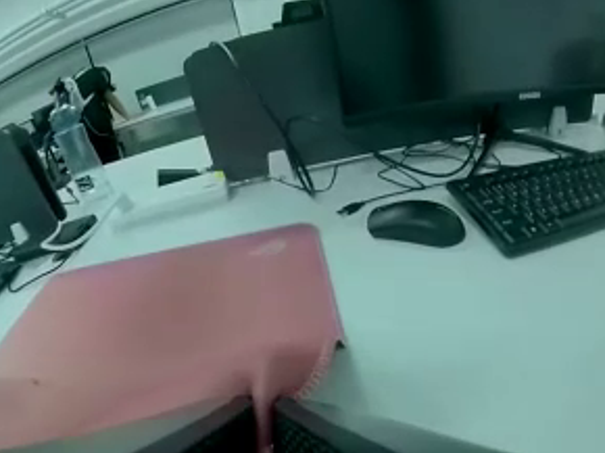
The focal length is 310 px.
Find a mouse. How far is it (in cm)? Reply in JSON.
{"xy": [414, 224], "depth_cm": 32.2}
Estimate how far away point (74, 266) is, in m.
0.482
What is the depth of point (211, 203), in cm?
54.0
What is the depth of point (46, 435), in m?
0.211
